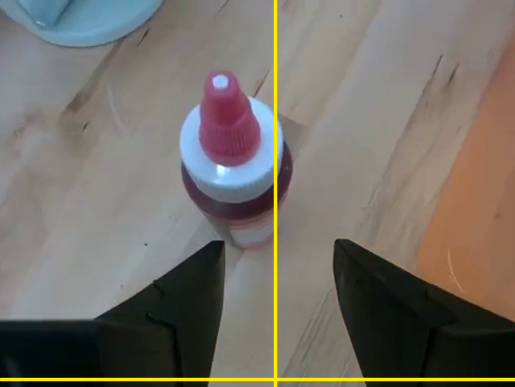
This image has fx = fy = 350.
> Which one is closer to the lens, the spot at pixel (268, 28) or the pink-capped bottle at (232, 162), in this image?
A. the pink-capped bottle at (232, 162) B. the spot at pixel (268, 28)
A
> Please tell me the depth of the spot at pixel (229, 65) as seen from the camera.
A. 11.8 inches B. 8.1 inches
B
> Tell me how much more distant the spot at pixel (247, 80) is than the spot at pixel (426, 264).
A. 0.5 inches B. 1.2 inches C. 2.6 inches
B
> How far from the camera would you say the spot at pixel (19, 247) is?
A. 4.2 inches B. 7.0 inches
B
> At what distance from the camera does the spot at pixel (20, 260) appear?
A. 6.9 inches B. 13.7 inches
A
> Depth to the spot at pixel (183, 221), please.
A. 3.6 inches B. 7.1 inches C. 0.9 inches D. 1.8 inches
B
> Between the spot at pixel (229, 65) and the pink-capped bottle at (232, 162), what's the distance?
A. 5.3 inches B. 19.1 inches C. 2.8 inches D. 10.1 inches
A
